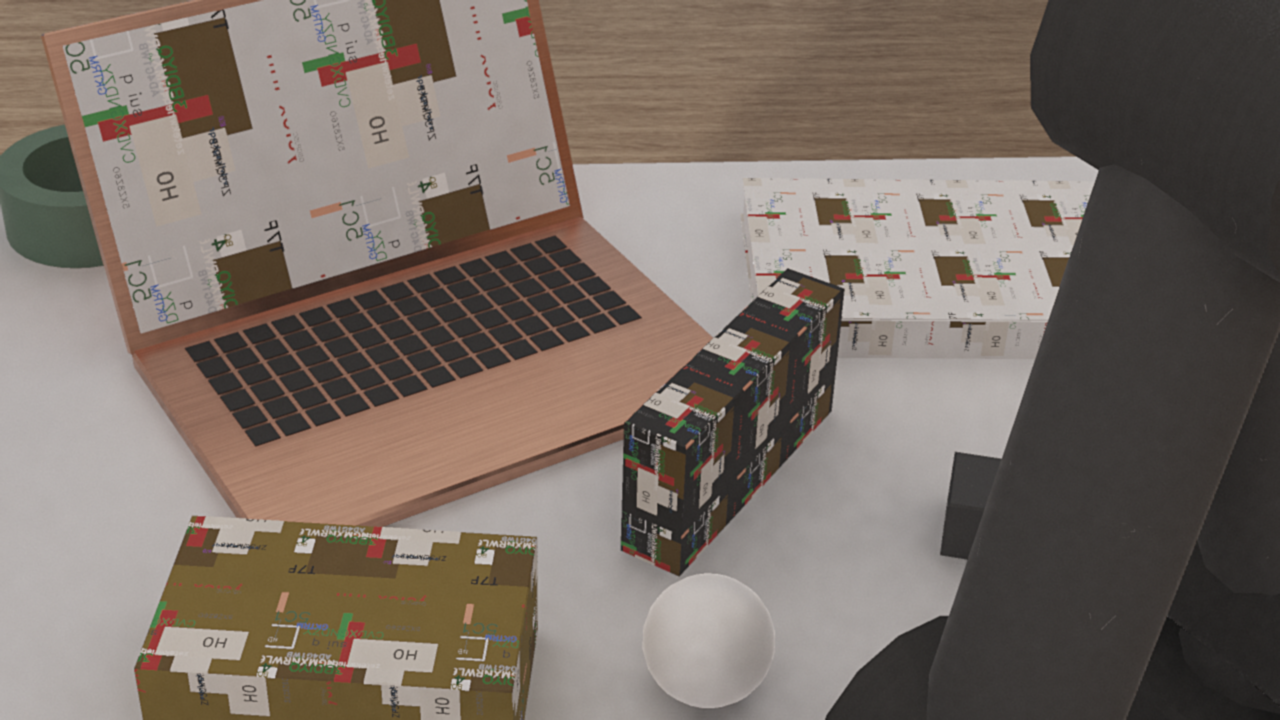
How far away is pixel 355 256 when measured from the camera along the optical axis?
1267 mm

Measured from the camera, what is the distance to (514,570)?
972mm

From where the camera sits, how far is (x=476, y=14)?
1.285 meters

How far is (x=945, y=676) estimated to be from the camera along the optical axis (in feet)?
2.721

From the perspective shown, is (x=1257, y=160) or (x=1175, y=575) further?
(x=1175, y=575)

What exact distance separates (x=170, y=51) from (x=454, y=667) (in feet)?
1.553

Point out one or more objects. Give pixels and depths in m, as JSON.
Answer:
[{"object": "ball", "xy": [708, 640], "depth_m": 0.951}, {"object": "box", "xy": [729, 420], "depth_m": 1.054}]

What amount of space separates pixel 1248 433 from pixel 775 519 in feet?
1.150

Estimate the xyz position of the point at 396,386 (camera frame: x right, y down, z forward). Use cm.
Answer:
(-14.7, 1.6, 118.1)

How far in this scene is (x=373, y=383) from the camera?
1.183m

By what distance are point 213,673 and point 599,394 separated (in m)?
0.346

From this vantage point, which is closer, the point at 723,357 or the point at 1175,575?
the point at 1175,575

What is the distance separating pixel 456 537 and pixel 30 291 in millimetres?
437

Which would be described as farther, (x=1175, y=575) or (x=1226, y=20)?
(x=1175, y=575)

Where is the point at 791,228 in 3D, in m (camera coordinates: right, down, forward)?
(0.101, -0.088, 1.305)

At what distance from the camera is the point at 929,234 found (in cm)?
130.4

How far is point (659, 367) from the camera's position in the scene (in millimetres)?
1205

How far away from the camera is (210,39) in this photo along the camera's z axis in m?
1.201
